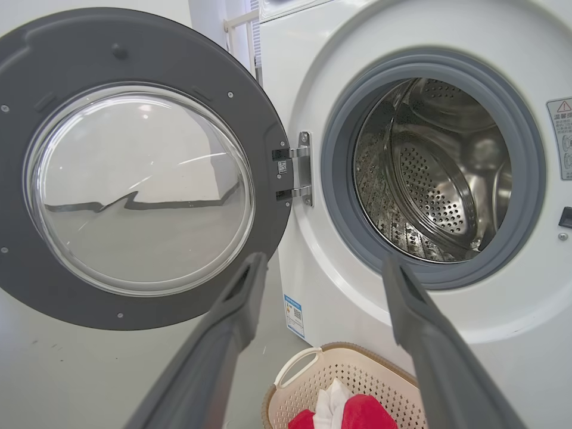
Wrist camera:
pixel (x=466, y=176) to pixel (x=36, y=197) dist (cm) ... 80
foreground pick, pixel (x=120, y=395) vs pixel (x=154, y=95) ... pixel (x=154, y=95)
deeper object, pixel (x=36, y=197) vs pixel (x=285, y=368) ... pixel (x=285, y=368)
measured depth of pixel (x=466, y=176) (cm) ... 67
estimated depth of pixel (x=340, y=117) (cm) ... 45
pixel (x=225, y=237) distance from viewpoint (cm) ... 50
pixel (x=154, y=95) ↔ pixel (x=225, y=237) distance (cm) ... 23
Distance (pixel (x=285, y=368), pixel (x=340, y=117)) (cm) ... 43
